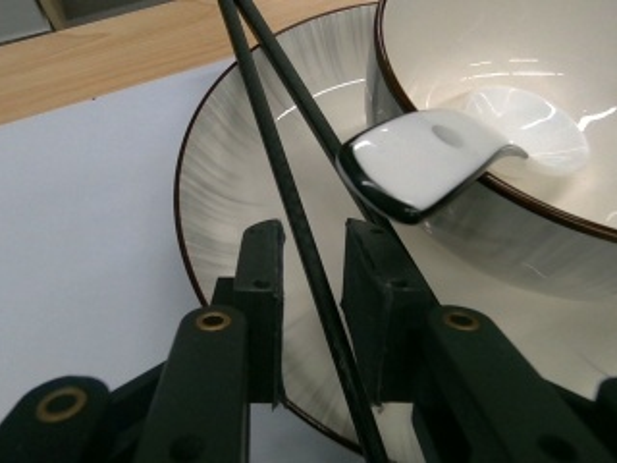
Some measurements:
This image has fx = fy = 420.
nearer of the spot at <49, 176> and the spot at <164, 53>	the spot at <49, 176>
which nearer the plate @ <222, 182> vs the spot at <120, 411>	the spot at <120, 411>
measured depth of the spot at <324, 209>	15.5 cm
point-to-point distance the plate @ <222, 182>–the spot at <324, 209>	3.8 cm
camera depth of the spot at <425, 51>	12.9 cm
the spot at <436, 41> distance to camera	13.1 cm
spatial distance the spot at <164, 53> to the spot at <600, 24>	20.3 cm
